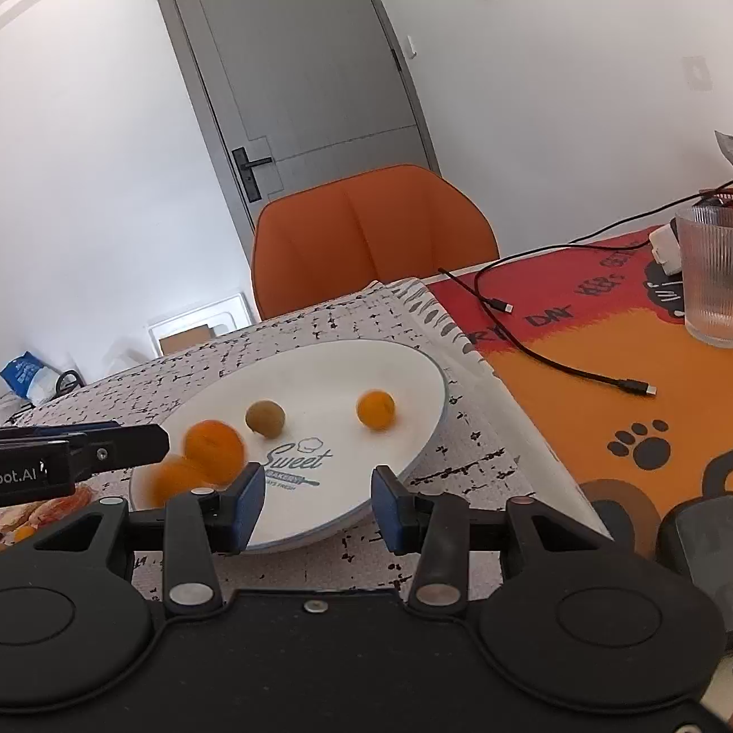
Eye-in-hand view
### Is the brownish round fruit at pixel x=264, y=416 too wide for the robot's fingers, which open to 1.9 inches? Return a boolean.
False

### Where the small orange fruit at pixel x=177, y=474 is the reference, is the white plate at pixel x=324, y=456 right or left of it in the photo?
Right

